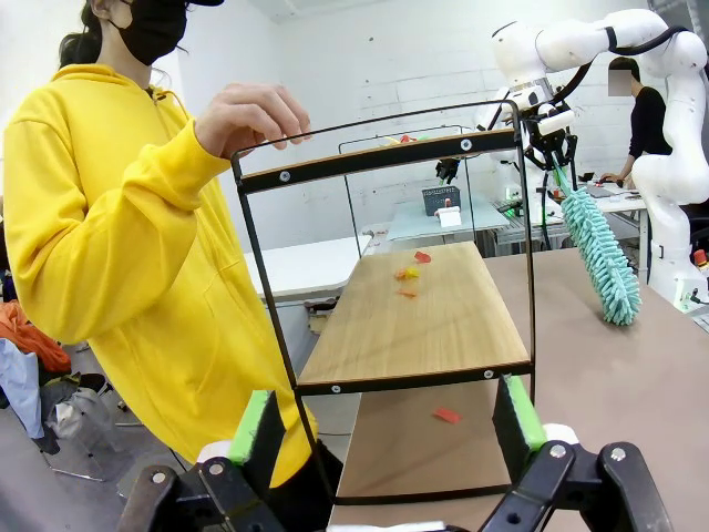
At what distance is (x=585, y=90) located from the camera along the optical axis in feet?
9.538

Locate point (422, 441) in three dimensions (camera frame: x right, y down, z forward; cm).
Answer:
(7.3, 18.9, 46.0)

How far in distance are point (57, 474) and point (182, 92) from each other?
78.02 inches

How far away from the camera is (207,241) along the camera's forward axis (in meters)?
0.525

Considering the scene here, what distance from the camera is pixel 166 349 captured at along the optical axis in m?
0.450

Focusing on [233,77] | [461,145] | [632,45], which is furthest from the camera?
[233,77]

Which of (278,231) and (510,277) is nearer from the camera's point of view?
(510,277)

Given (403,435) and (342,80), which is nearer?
(403,435)

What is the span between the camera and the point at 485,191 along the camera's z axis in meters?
2.875

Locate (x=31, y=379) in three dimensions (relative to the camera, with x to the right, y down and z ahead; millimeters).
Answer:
(-1037, 291, 924)

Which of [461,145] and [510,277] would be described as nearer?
[461,145]

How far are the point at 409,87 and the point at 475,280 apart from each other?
10.197 feet

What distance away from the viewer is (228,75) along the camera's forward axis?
2140 millimetres

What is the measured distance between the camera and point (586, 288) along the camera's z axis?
2.479 feet

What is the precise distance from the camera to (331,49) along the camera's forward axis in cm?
301.8

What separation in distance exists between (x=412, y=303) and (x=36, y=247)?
1.365 ft

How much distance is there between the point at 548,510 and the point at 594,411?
0.444 m

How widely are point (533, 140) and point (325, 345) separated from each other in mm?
596

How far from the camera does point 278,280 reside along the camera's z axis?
47.21 inches

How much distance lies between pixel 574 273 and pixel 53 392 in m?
1.606

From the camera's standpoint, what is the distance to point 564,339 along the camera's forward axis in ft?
1.965

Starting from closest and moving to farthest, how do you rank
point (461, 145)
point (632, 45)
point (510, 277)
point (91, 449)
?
1. point (461, 145)
2. point (632, 45)
3. point (510, 277)
4. point (91, 449)

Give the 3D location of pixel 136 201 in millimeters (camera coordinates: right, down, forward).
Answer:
(-200, -76, 311)
